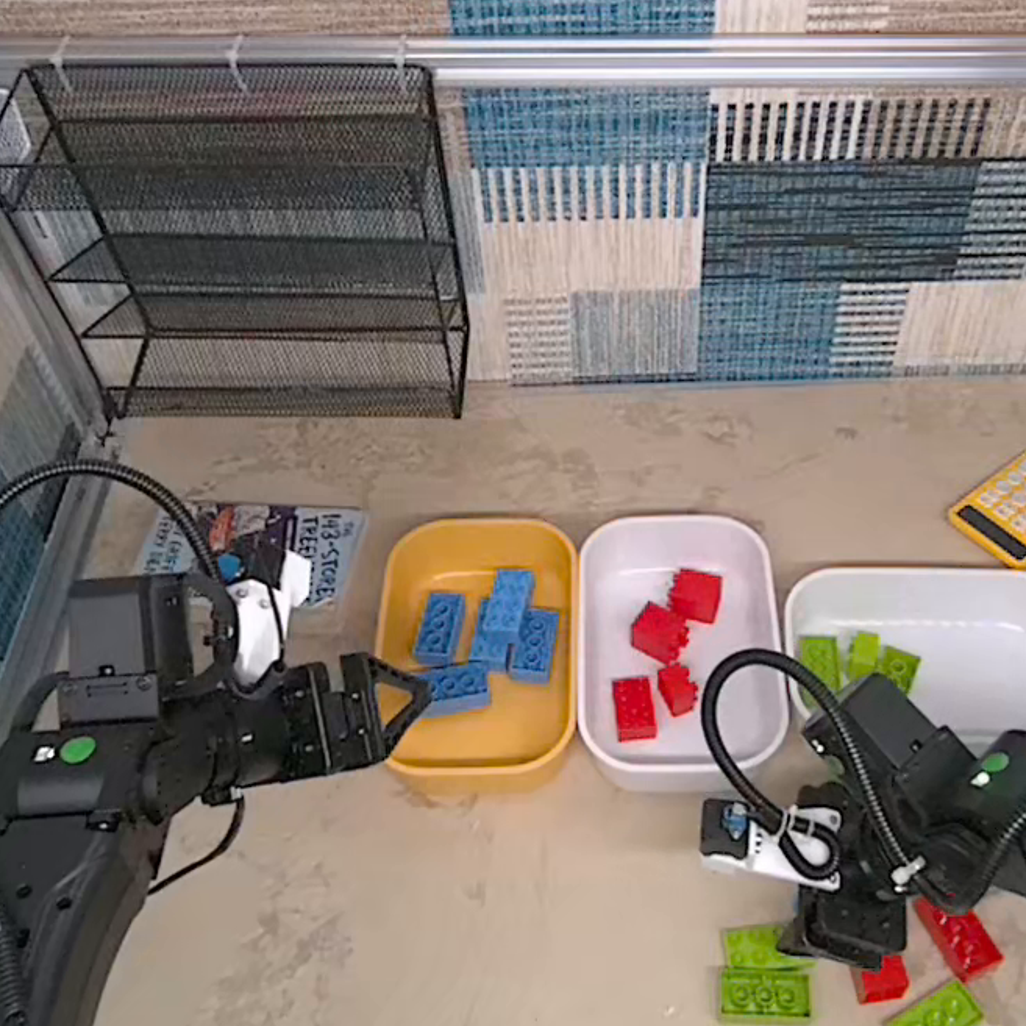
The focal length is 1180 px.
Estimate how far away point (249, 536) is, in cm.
108.4
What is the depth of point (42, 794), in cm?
53.1
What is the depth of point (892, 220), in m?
1.144
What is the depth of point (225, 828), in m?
0.676
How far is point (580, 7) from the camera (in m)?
0.960
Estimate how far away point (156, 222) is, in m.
1.112
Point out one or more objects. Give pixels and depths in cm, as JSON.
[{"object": "red lego brick tall", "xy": [695, 595], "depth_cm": 103.9}, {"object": "green lego plate", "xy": [939, 1020], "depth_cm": 82.9}, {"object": "red lego brick flat", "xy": [641, 703], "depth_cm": 97.5}, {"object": "large red lego brick", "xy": [662, 634], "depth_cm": 101.7}, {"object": "green lego plate hollow", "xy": [745, 998], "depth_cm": 83.1}, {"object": "black wire mesh shelf", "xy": [224, 241], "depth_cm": 112.0}]
